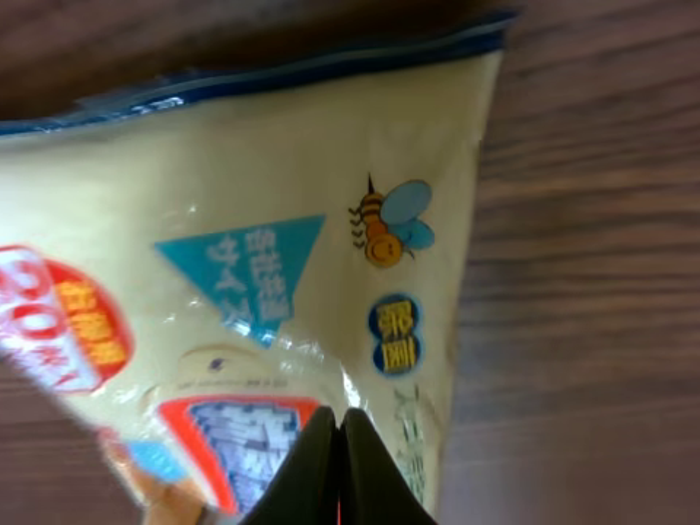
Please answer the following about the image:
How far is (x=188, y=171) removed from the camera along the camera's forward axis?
9.2cm

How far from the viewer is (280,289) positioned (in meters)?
0.098

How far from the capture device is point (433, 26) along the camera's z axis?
0.100 meters

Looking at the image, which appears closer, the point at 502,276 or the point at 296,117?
the point at 296,117

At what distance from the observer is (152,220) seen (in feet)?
0.314

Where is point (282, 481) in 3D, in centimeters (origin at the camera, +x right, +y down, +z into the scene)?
(-0.9, 3.0, 6.4)

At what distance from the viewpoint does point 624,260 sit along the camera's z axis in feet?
0.415

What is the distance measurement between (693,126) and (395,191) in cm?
7.1

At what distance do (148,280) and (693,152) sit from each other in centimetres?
12.7

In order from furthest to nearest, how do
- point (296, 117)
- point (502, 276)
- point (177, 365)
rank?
point (502, 276) > point (177, 365) > point (296, 117)

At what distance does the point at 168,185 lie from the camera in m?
0.093

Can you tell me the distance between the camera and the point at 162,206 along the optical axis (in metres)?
0.095

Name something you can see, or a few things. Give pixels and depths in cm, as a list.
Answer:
- yellow snack packet [225, 263]: 9.6 cm

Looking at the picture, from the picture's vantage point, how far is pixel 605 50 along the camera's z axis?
0.100 meters

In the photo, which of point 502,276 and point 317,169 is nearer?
point 317,169

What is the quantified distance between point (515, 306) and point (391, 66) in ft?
0.256

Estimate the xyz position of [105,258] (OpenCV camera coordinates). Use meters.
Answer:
(-0.052, -0.001, 0.099)
